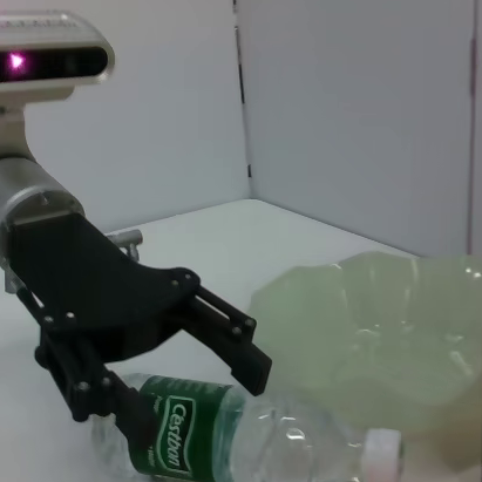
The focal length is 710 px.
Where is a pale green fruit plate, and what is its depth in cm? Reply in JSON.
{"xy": [378, 334], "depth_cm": 56.8}
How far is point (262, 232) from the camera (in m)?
0.859
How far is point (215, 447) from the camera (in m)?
0.395
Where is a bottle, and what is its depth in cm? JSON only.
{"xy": [271, 446], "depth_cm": 39.1}
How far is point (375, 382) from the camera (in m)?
0.421
